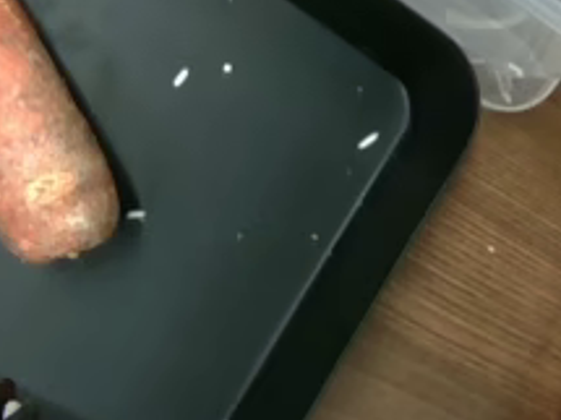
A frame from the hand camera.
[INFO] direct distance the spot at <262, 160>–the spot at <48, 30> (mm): 77
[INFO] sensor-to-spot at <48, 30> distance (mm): 276
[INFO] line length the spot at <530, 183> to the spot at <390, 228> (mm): 67
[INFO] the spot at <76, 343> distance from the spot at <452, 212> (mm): 131
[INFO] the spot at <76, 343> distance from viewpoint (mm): 284
